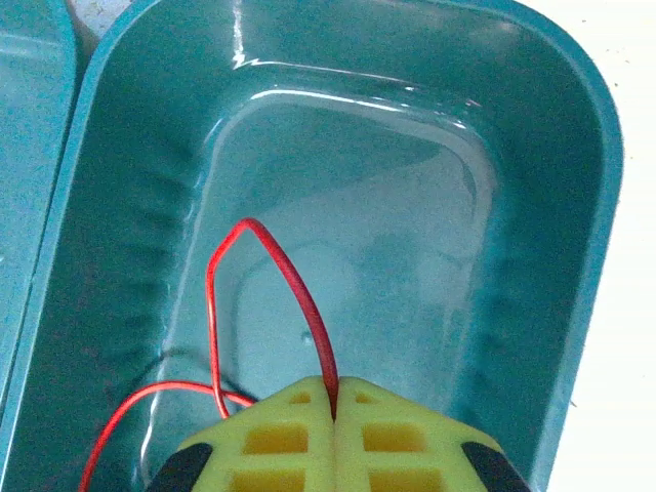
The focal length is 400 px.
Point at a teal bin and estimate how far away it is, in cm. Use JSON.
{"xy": [424, 149], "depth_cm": 17.3}
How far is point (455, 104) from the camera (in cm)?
15.9
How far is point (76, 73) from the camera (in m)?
0.129
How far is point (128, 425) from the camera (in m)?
0.181
